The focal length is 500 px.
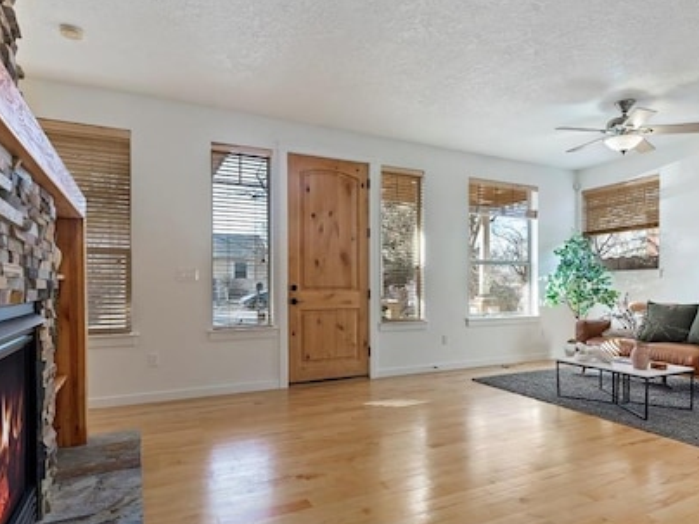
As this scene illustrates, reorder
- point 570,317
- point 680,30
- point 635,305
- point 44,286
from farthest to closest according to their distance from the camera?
1. point 570,317
2. point 635,305
3. point 680,30
4. point 44,286

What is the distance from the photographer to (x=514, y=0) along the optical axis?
275 cm

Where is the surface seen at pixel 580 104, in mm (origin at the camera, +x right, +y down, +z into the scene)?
(2058, -1394, 4261)

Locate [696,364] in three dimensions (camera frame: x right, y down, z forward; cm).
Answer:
(307, 90, 407)

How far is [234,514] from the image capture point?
2.28m

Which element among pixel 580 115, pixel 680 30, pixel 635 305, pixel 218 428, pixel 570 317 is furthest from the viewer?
pixel 570 317

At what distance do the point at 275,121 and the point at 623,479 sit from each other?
420cm

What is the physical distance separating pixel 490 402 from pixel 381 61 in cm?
287

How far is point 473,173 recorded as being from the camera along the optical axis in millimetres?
6072

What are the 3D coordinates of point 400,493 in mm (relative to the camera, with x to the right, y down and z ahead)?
(257, 1132, 2395)

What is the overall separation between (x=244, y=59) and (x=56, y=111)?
1.72 meters

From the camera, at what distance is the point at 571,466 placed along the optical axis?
8.67 ft

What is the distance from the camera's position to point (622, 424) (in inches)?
132

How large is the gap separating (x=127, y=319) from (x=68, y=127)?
163 centimetres

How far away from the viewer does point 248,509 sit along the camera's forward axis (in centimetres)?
232

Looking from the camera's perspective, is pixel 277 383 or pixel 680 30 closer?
pixel 680 30

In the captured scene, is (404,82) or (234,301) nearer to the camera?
(404,82)

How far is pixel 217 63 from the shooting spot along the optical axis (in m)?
3.78

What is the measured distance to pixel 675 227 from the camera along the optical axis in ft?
17.8

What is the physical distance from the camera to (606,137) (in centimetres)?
438

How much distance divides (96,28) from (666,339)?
5388 millimetres

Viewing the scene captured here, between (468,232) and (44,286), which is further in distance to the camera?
(468,232)

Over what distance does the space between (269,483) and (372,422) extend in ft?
3.93
